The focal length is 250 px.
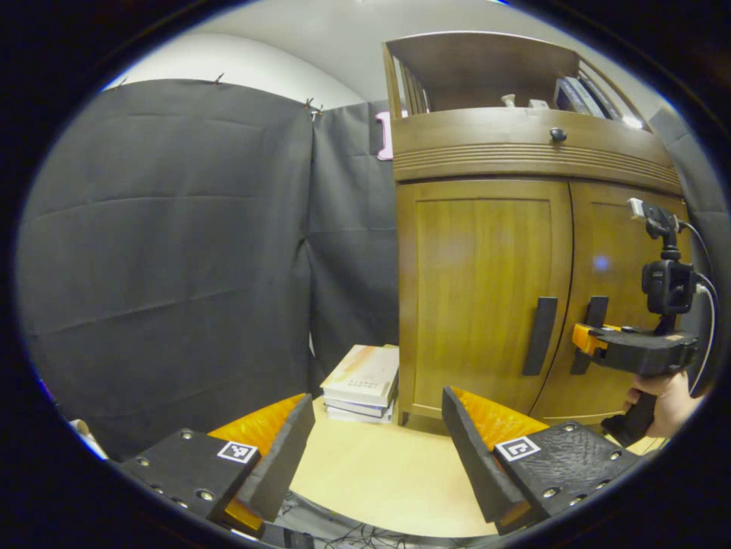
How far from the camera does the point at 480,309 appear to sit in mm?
284

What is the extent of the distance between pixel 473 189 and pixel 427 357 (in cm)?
27.0

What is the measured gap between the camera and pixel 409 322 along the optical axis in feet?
1.108

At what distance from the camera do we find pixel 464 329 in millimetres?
299

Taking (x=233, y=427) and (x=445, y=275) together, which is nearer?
(x=233, y=427)

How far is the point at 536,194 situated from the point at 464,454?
0.294 metres

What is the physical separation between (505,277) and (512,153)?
0.581 feet

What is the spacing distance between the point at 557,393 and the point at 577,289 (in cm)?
17.6

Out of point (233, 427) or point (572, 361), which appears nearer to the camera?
point (233, 427)

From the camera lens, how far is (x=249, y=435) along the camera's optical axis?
73 millimetres

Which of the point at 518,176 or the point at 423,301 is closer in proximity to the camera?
the point at 518,176

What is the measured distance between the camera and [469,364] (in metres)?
0.299

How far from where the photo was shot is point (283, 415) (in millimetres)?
95

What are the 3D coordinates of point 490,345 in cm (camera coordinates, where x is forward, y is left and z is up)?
(28.1, -16.6, -10.6)

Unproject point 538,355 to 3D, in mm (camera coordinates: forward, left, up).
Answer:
(240, -223, -119)

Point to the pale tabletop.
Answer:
(382,472)

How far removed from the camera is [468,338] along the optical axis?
29.7 cm

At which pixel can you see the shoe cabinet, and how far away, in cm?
(535, 153), 20.4 cm

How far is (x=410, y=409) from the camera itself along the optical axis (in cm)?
35.9
